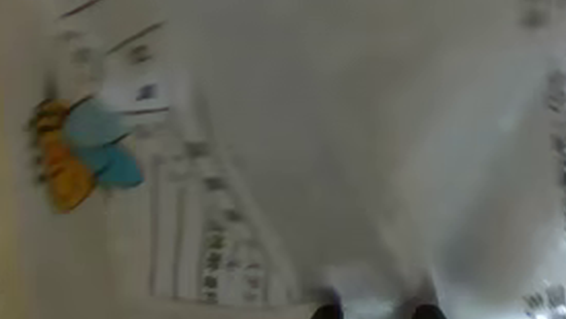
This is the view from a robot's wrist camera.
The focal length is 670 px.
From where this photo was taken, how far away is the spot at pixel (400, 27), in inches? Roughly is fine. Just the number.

4

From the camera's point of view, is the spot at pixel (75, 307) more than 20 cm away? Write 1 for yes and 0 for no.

0

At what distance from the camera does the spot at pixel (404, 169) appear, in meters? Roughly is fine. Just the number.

0.11

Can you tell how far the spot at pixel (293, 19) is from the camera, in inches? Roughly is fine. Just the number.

4

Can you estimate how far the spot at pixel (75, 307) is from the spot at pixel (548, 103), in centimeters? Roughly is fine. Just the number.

9

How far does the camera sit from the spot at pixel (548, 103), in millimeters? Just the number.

100

